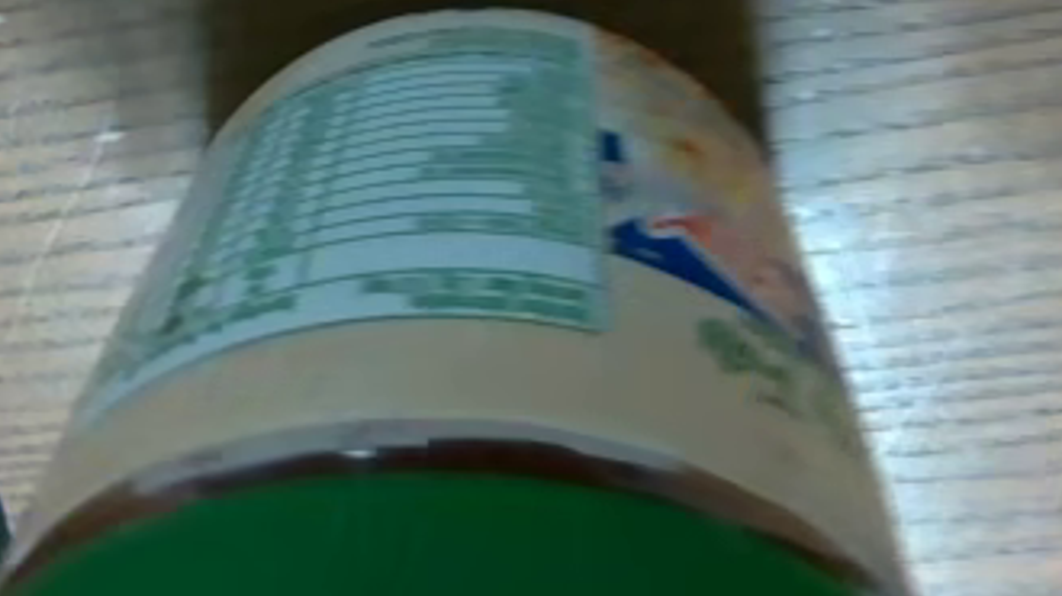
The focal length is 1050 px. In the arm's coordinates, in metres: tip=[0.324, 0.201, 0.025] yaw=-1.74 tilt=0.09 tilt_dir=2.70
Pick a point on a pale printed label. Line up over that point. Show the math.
Pale printed label: at (465, 388)
Where the gripper would land: (530, 291)
Error right in the image ≈ -0.002 m
Error up in the image ≈ 0.035 m, after correcting for the viewing angle (in raw pixels, the point is below the landing spot)
Image right, in the arm's axes = (cos(yaw), sin(yaw)) = (cos(-1.74), sin(-1.74)) = (-0.168, -0.986)
Image up, in the arm's axes = (-sin(yaw), cos(yaw)) = (0.986, -0.168)
Move = error right * image right + error up * image up = -0.002 * (-0.168, -0.986) + 0.035 * (0.986, -0.168) = (0.035, -0.004) m
Goal = tip + move = (0.324, 0.201) + (0.035, -0.004) = (0.359, 0.197) m
Length of the move = sqrt(0.035^2 + (-0.004)^2) = 0.035 m
Lined up before moving (within 0.02 m)? 0.035 >= 0.02, so no
